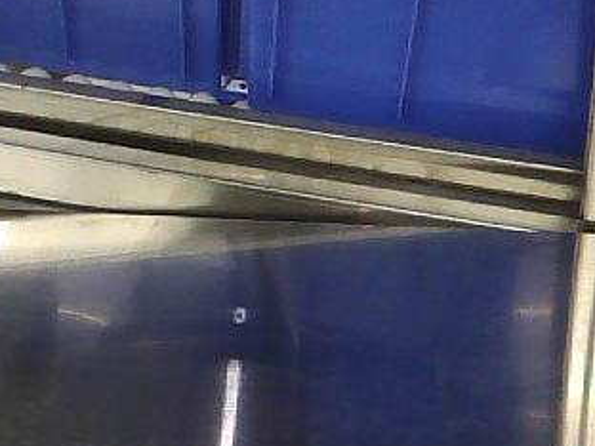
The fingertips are 22.0 cm off the table.
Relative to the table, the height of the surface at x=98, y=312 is 0.0 cm.
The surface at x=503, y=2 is 12.9 cm above the table.
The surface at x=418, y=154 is 3.3 cm above the table.
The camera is 31.2 cm above the table.
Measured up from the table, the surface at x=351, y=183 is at 1.8 cm.
